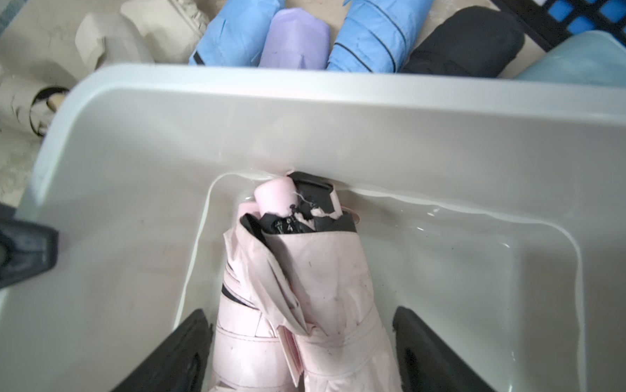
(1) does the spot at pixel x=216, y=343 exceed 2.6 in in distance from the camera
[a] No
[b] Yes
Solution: b
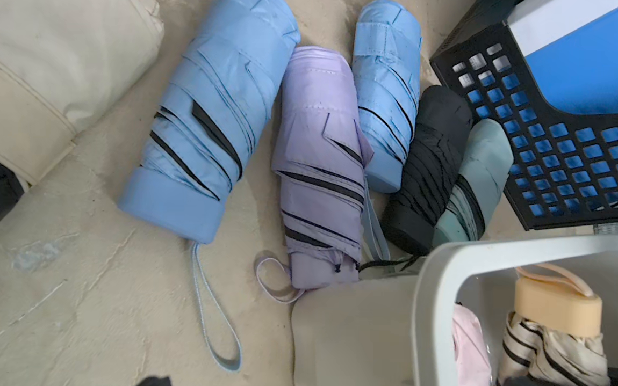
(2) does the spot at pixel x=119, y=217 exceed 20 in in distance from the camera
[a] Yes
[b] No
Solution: b
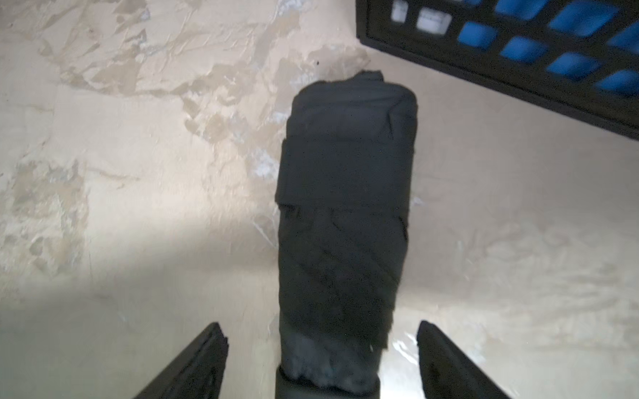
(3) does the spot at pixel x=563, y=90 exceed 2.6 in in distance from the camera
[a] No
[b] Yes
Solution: b
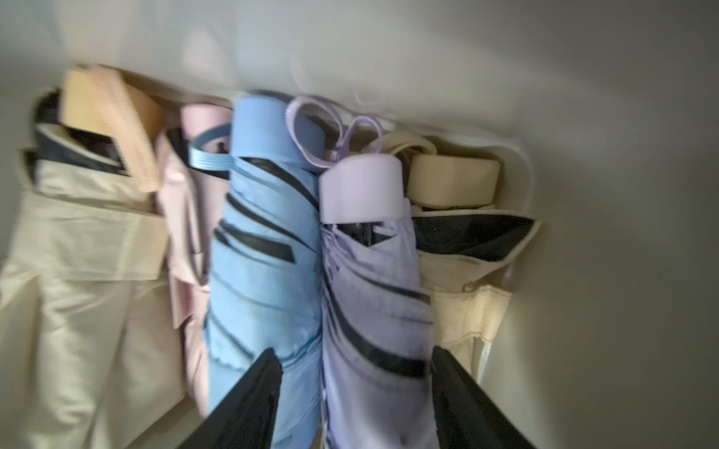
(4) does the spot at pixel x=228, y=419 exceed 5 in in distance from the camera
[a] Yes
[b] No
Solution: b
